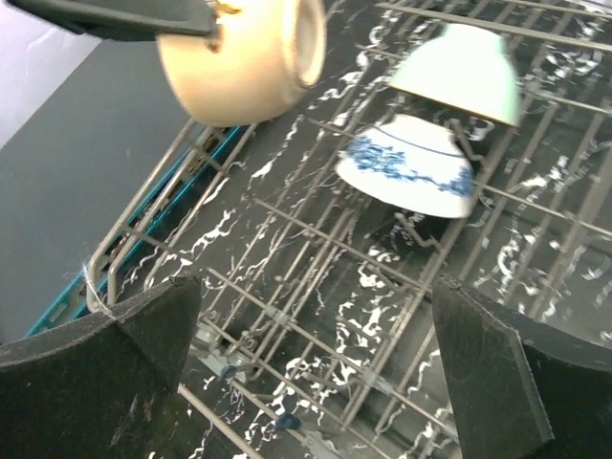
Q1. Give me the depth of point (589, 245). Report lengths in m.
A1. ~0.348 metres

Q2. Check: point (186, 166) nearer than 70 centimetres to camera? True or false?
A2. true

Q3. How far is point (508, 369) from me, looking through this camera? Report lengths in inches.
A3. ~3.3 inches

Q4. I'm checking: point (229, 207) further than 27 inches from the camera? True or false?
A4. false

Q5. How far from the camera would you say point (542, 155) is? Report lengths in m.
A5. ~0.392 metres

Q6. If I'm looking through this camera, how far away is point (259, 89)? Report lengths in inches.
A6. ~9.3 inches

